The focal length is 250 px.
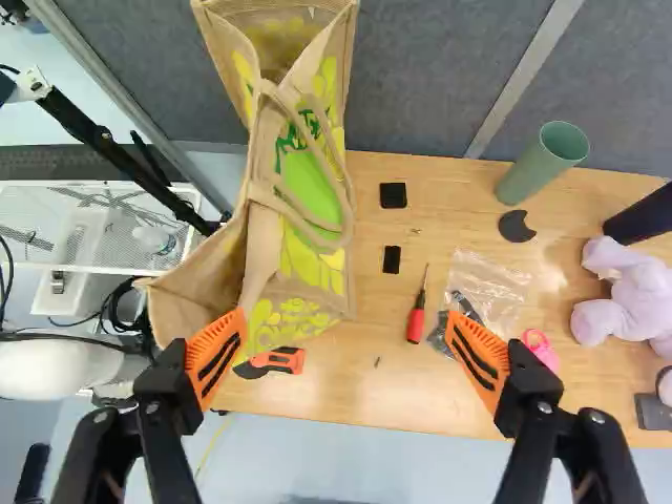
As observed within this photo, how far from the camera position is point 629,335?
1.416 ft

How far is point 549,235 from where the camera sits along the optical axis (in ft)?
1.817

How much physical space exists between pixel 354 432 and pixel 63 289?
3.441ft

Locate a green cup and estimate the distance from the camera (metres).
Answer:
(543,162), 0.441 metres

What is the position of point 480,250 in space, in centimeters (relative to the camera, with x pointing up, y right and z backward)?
(2.6, 29.5, -54.5)

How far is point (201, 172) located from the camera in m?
0.823

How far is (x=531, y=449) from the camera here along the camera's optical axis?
3.53 inches

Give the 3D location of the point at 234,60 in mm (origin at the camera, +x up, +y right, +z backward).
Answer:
(287, -156, -353)

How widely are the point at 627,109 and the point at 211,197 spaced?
1187 mm

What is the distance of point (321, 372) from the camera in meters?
0.475

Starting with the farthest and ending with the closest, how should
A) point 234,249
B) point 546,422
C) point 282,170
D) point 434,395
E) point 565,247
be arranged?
point 565,247 > point 434,395 > point 282,170 > point 234,249 > point 546,422

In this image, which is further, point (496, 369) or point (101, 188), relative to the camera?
point (101, 188)

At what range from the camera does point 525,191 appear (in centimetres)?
51.7

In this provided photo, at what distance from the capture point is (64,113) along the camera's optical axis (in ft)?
0.881

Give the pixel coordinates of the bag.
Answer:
[310,215]

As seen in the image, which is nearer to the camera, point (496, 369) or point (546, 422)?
point (546, 422)

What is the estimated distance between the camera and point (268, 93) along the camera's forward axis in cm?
29.4

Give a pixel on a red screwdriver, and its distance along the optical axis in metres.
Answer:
(417, 318), 0.479 metres

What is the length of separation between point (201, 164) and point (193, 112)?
20.5 centimetres

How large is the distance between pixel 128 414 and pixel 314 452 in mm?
1119
